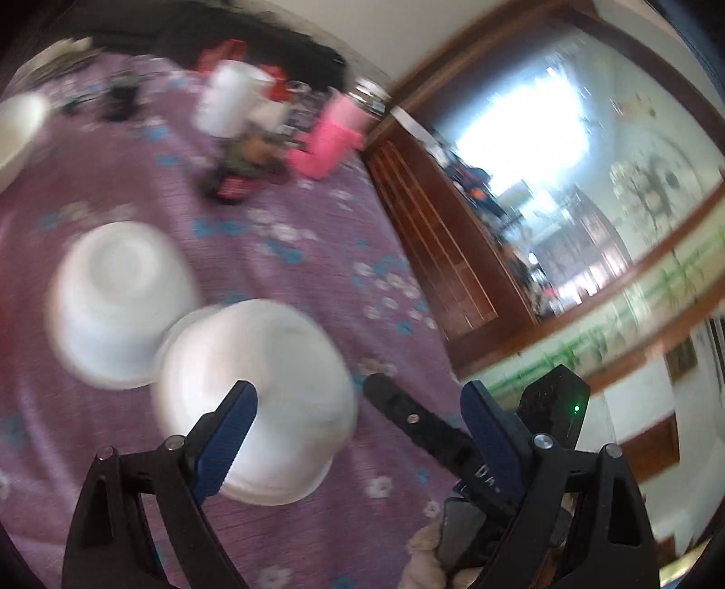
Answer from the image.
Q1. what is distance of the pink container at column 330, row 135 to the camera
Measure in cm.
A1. approximately 36.1 cm

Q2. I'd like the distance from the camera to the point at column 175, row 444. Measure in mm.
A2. approximately 65 mm

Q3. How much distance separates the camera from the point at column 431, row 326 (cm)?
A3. approximately 42.1 cm

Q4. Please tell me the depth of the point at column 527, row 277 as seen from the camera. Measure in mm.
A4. approximately 827 mm

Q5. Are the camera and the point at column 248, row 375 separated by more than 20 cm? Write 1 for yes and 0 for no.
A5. 0

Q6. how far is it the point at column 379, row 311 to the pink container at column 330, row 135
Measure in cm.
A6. approximately 27.3 cm

